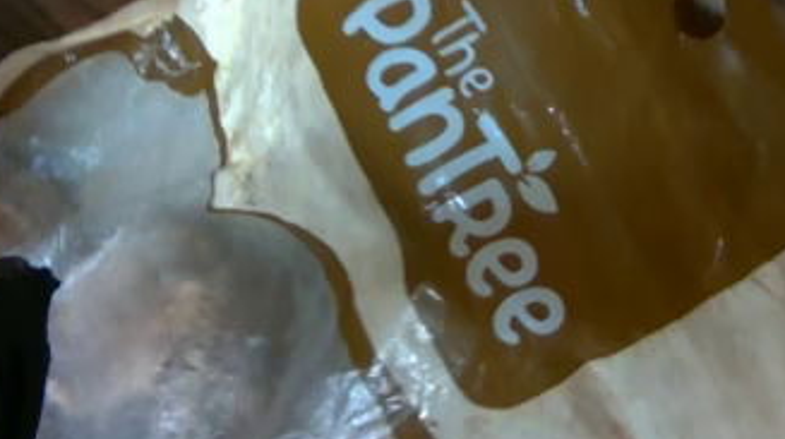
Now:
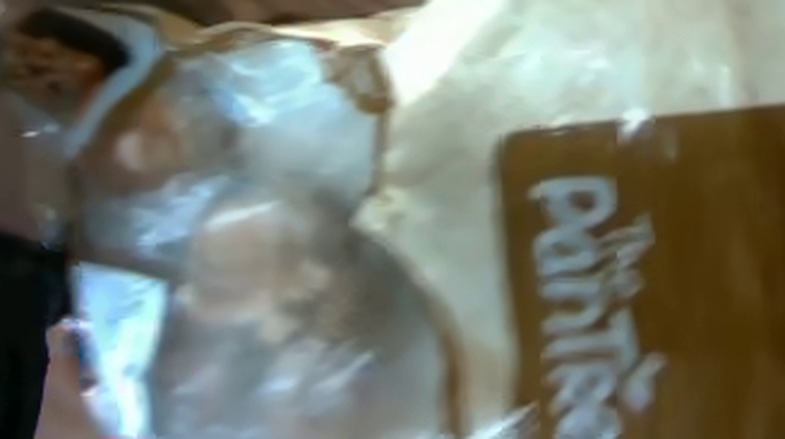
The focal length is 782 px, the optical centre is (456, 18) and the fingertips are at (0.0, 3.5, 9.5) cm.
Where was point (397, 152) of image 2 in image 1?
[232, 109]
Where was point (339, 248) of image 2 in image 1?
[205, 245]
